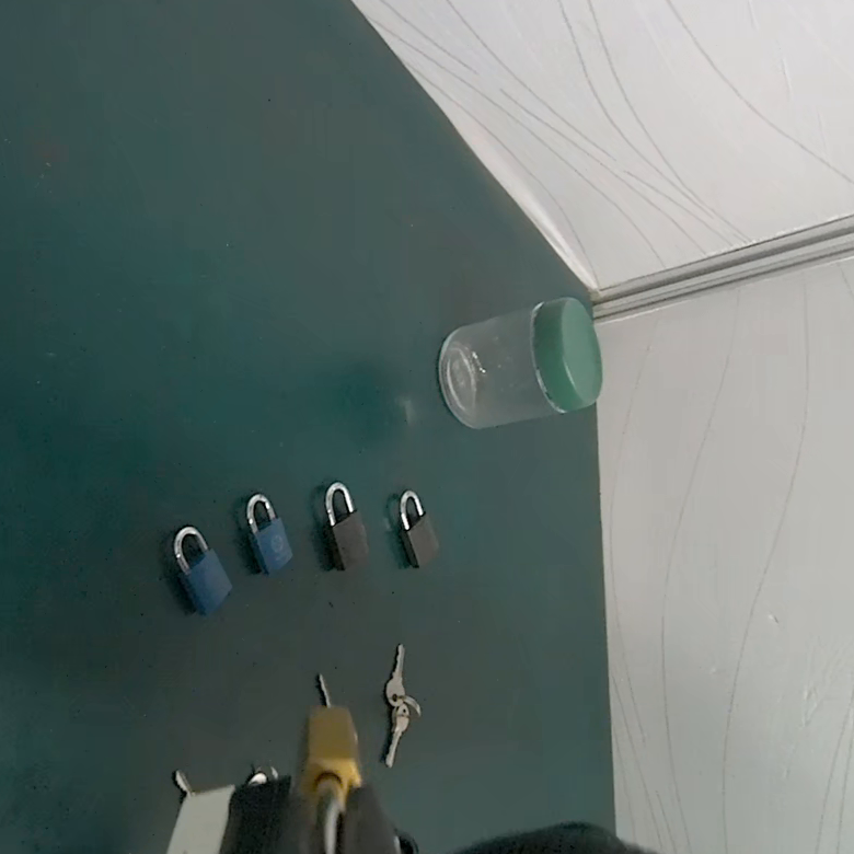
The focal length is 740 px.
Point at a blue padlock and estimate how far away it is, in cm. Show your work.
Pixel: (204, 576)
Endpoints: (180, 530), (218, 605)
Span in the image = √((218 - 180)² + (605 - 530)²) = 84 px
Real span ≈ 4.2 cm
Depth = focal length · real span / span in the image = 740 · 4.2 / 84 = 37.0 cm
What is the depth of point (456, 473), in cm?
62.1
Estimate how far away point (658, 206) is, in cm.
83.6
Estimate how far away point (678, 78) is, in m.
0.671
